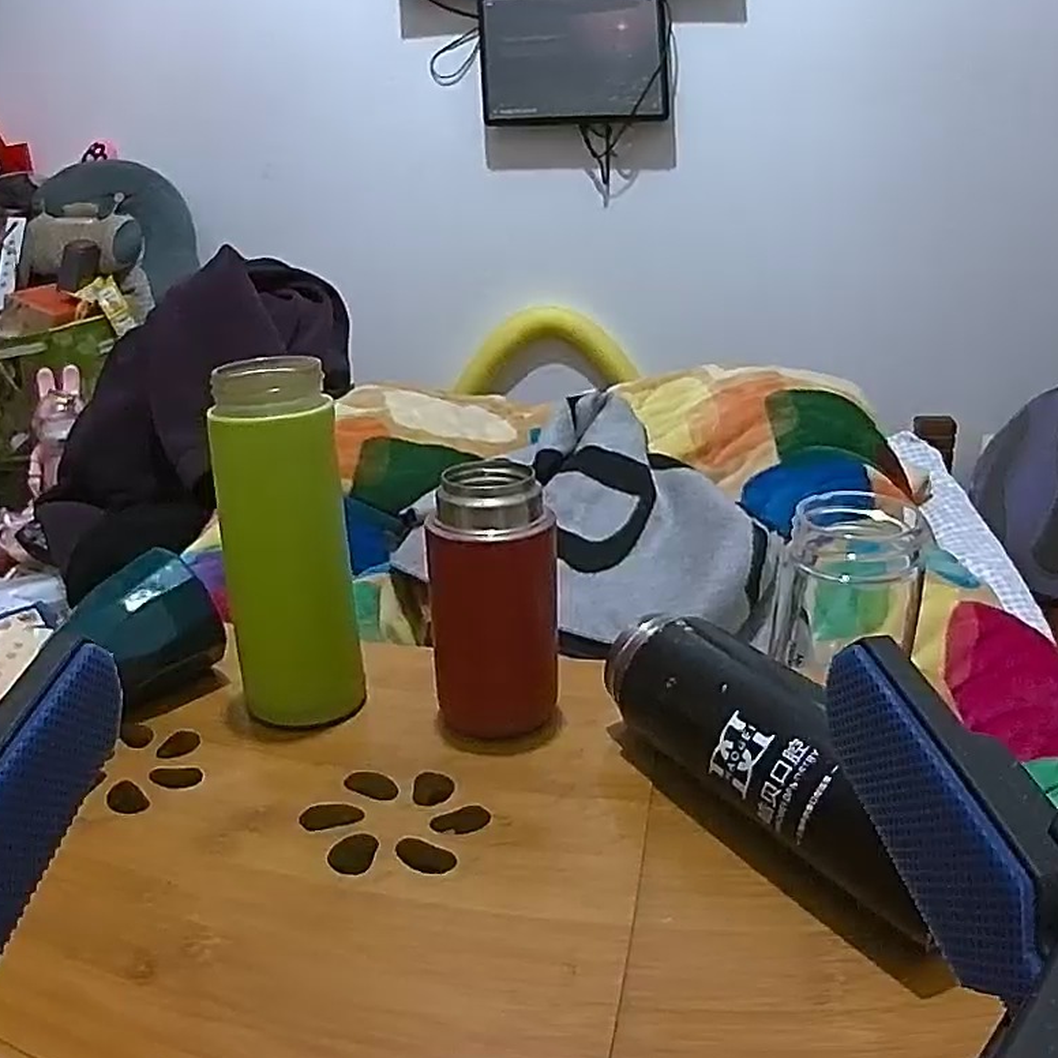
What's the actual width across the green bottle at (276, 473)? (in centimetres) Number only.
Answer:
5.9
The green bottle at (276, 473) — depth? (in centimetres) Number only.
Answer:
37.4
